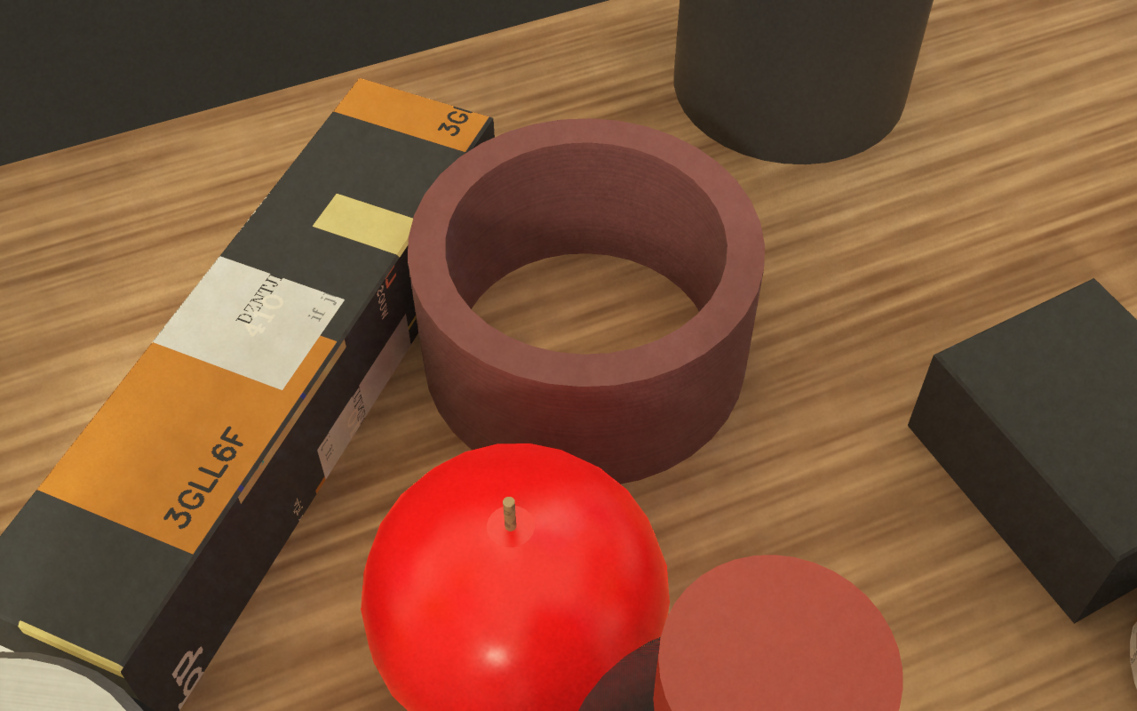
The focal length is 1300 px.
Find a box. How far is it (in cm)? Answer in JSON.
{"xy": [1047, 440], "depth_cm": 32.7}
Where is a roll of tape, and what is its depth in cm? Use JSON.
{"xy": [590, 211], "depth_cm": 39.6}
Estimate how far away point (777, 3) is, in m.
0.39
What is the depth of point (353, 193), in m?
0.37
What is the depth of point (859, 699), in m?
0.16
